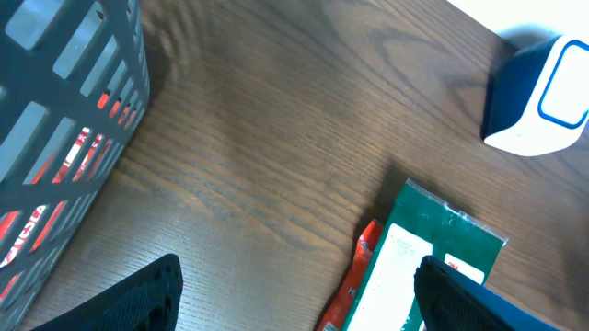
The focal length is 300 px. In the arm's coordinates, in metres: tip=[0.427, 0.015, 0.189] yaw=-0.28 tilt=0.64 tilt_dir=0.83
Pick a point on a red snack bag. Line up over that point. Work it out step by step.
Red snack bag: pixel (334, 317)
Where the gripper would land: (229, 221)
Error right in the picture: about 0.099 m
Error up in the picture: about -0.090 m
Picture right, in the arm's axes = (cos(yaw), sin(yaw)) = (cos(-0.28), sin(-0.28)) = (0.961, -0.276)
Picture up, in the arm's axes = (-sin(yaw), cos(yaw)) = (0.276, 0.961)
Move = error right * picture right + error up * picture up = 0.099 * (0.961, -0.276) + (-0.090) * (0.276, 0.961) = (0.070, -0.114) m
Target = tip + move = (0.427, 0.015) + (0.070, -0.114) = (0.497, -0.099) m
Distance to move = sqrt(0.070^2 + (-0.114)^2) = 0.134 m
Lined up before the move (within 0.02 m)? 0.134 >= 0.02, so no
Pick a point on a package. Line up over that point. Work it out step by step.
Package: pixel (430, 229)
Where the gripper would land: (229, 221)
Error right in the picture: about 0.187 m
Error up in the picture: about -0.007 m
Picture right, in the arm's axes = (cos(yaw), sin(yaw)) = (cos(-0.28), sin(-0.28)) = (0.961, -0.276)
Picture up, in the arm's axes = (-sin(yaw), cos(yaw)) = (0.276, 0.961)
Move = error right * picture right + error up * picture up = 0.187 * (0.961, -0.276) + (-0.007) * (0.276, 0.961) = (0.178, -0.058) m
Target = tip + move = (0.427, 0.015) + (0.178, -0.058) = (0.605, -0.043) m
Distance to move = sqrt(0.178^2 + (-0.058)^2) = 0.187 m
Lined up before the move (within 0.02 m)? 0.187 >= 0.02, so no
